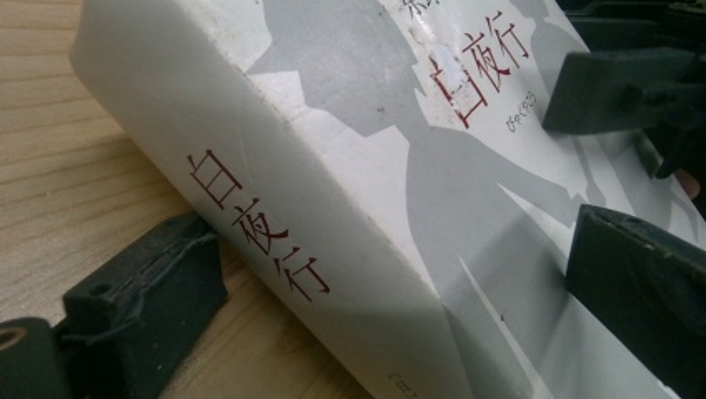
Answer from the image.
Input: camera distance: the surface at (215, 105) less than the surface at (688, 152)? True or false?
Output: True
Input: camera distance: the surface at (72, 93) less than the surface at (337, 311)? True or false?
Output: False
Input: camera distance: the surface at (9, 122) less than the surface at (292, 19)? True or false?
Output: False
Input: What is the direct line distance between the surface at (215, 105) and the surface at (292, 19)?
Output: 2.3 centimeters
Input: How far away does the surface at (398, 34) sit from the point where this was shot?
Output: 8.3 centimeters
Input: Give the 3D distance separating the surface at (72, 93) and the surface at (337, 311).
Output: 10.1 centimeters
